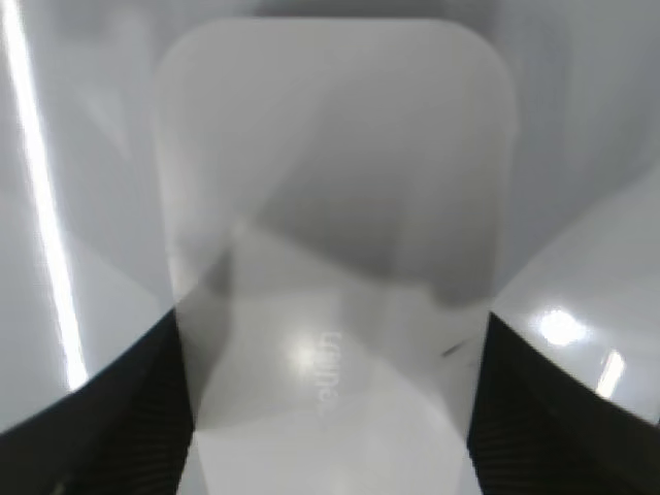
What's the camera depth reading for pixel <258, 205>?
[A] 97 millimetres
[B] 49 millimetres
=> A
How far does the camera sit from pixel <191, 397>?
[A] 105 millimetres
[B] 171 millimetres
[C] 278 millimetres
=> A
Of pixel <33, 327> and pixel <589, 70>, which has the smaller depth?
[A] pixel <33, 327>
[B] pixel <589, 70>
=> B
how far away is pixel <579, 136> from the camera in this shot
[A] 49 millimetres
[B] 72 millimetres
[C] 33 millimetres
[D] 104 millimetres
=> D
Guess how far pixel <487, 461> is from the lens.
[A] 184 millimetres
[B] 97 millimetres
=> B
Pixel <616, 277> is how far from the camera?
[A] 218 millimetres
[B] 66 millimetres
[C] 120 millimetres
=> C
